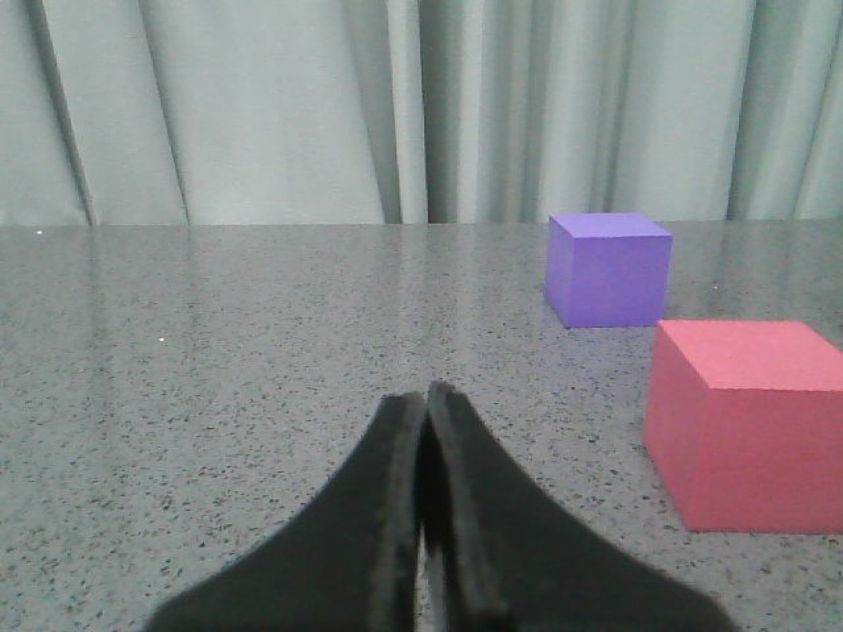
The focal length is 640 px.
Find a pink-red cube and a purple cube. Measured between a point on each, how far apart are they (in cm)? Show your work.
Pink-red cube: at (747, 421), depth ≈ 21.9 cm
Purple cube: at (606, 267), depth ≈ 39.4 cm
Offset across the image ≈ 5.7 cm
Depth offset = 39.4 − 21.9 = 17.5 cm
Straight-line distance = √(offset across the image² + depth offset²) = √(5.7² + 17.5²) = 18.4 cm
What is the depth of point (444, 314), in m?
0.43
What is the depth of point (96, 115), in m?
0.60
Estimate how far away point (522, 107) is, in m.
0.67
